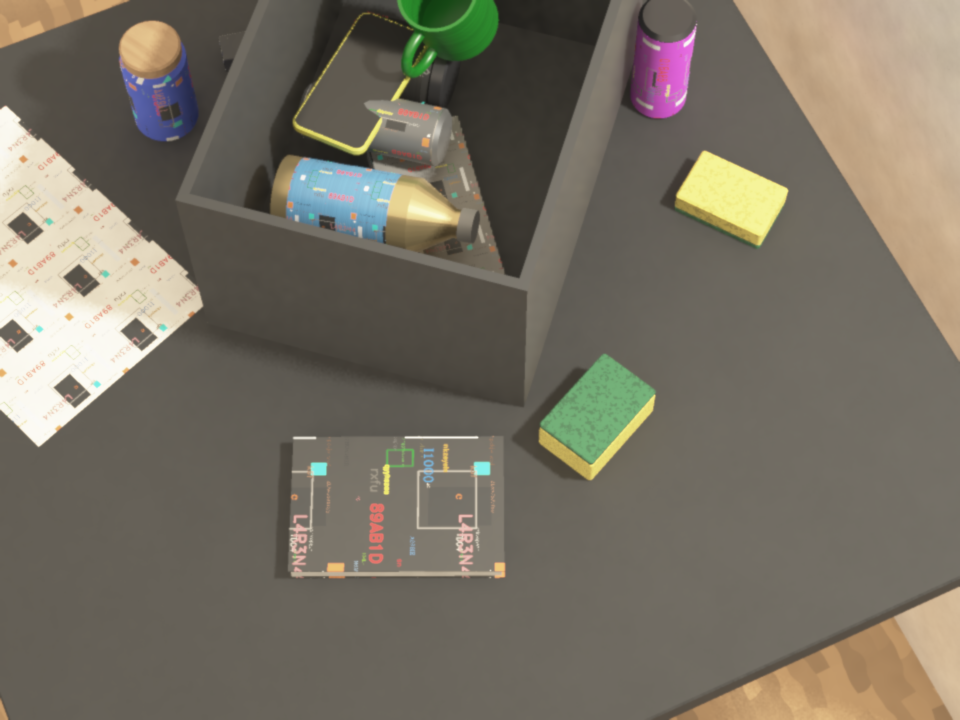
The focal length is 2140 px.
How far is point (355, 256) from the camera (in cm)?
174.9
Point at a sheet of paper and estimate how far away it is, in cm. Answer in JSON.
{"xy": [72, 287], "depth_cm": 196.9}
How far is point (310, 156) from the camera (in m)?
2.027
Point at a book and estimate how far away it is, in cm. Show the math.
Location: (397, 507)
Edges: (291, 507), (503, 507)
Size in pixels = 503 − 291 = 212 px
True size ≈ 18.3 cm
Distance from the camera = focal length × true size ÷ size in pixels = 2140 × 18.3 ÷ 212 = 184.7 cm
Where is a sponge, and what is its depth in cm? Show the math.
Location: (596, 416)
Edges: (560, 457), (633, 374)
Size in pixels = √((633 − 560)² + (457 − 374)²) = 111 px
True size ≈ 9.7 cm
Distance from the camera = focal length × true size ÷ size in pixels = 2140 × 9.7 ÷ 111 = 187.0 cm
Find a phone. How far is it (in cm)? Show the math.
Location: (357, 84)
Edges: (328, 64), (388, 100)
Size in pixels = √((388 − 328)² + (100 − 64)²) = 70 px
True size ≈ 6.7 cm
Distance from the camera = focal length × true size ÷ size in pixels = 2140 × 6.7 ÷ 70 = 204.8 cm
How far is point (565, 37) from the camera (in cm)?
208.2
